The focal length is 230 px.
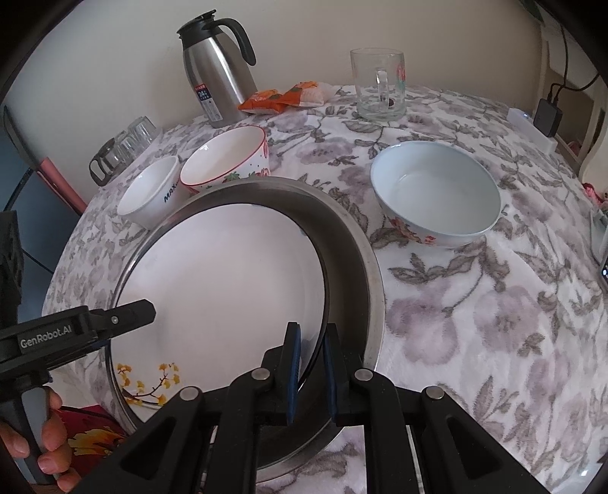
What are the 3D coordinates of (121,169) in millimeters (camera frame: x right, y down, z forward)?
(-562, -297, 486)

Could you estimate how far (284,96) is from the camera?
1.139 ft

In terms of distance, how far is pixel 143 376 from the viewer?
13.3 centimetres

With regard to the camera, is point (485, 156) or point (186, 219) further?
point (485, 156)

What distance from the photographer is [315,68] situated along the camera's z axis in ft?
1.287

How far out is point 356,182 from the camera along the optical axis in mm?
241

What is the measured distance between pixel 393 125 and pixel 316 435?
371 millimetres

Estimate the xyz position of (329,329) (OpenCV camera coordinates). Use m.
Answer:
(0.010, 0.030, 0.110)

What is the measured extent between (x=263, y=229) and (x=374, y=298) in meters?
0.098

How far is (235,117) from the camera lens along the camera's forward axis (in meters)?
0.396

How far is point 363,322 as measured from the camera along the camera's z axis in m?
0.115

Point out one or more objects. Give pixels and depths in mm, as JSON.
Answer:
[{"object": "metal tray", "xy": [353, 247], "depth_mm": 135}, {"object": "white bowl", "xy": [151, 198], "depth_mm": 229}]

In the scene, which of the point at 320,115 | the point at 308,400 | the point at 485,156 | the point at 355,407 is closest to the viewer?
the point at 355,407

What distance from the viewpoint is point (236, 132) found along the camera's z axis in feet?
0.857

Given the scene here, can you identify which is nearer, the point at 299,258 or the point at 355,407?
the point at 355,407

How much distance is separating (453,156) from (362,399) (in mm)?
218

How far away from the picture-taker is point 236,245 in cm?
18.1

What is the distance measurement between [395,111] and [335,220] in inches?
10.79
